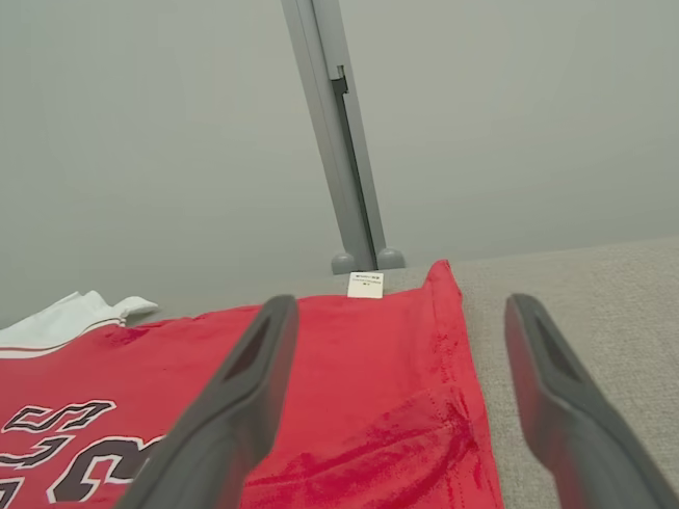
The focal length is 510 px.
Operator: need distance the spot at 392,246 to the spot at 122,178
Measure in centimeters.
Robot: About 40.5 centimeters apart.
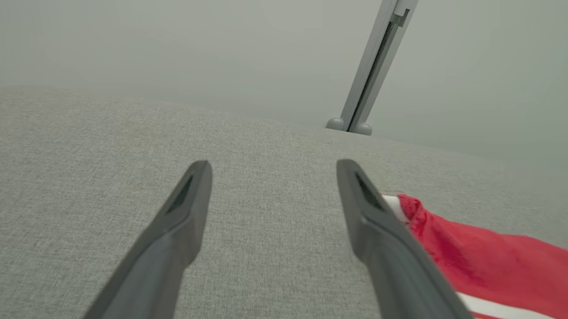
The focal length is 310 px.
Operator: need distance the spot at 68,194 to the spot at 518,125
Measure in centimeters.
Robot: About 92.4 centimeters apart.
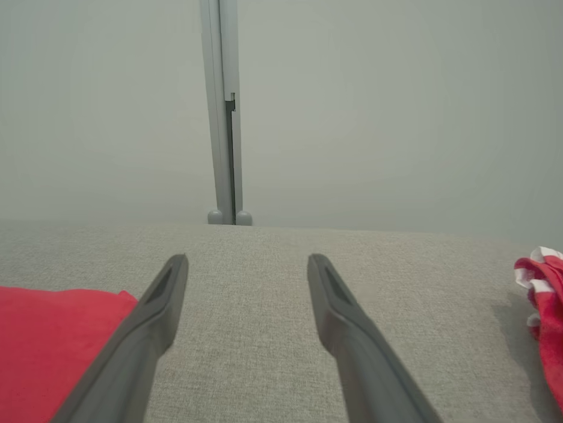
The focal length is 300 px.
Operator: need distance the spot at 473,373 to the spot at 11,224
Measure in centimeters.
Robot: About 55.9 centimeters apart.
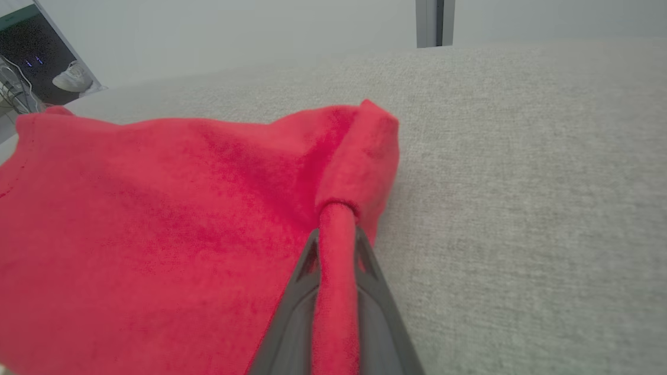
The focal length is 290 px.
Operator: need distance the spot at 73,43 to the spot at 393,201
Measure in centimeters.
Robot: About 113.3 centimeters apart.
